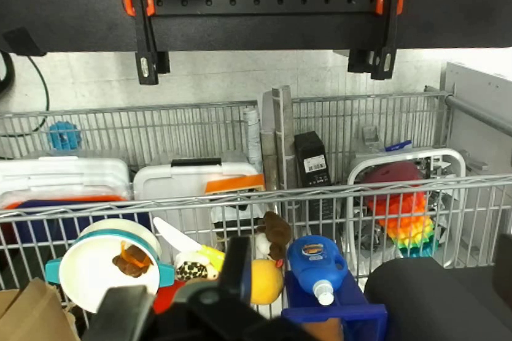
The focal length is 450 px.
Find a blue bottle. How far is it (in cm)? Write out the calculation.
Position in the image: (318, 265)
Edge pixels: (297, 280), (341, 256)
Apparent size = √((341 − 297)² + (280 − 256)²) = 50 px
Actual size ≈ 6.9 cm
Distance from the camera = focal length × actual size / apparent size = 450 × 6.9 / 50 = 62.1 cm
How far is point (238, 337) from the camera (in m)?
0.093
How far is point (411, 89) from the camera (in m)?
1.322
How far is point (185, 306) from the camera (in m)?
0.112
